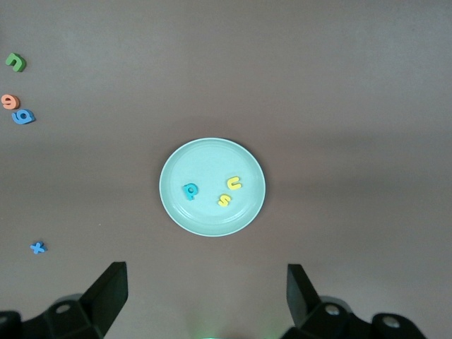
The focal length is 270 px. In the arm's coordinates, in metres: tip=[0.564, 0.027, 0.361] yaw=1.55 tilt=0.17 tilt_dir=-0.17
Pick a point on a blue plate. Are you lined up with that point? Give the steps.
Blue plate: pixel (209, 207)
Going straight down, the gripper lands at: (224, 149)
Error right in the picture ≈ -0.032 m
Error up in the picture ≈ -0.119 m
Picture right, in the arm's axes = (cos(yaw), sin(yaw)) = (cos(1.55), sin(1.55)) = (0.021, 1.000)
Picture up, in the arm's axes = (-sin(yaw), cos(yaw)) = (-1.000, 0.021)
Move = error right × picture right + error up × picture up = -0.032 × (0.021, 1.000) + (-0.119) × (-1.000, 0.021) = (0.118, -0.034) m
Target = tip + move = (0.564, 0.027) + (0.118, -0.034) = (0.682, -0.007) m
Distance to move = √(0.118² + (-0.034)²) = 0.123 m
Lined up (within 0.02 m)? 0.123 ≥ 0.02, so no
